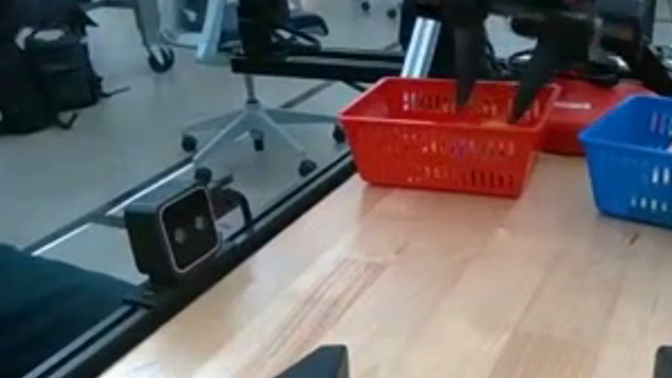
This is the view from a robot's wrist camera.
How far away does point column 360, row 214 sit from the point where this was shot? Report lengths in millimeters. Close to 525 mm.
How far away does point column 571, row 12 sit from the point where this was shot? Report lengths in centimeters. Estimated at 50.4 cm.
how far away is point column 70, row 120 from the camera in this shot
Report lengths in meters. Maybe 3.652 m.
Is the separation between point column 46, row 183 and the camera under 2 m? nope
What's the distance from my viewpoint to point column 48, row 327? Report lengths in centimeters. That's 81.3 cm.
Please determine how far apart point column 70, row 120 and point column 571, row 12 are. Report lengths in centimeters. My estimate is 344.2 cm.
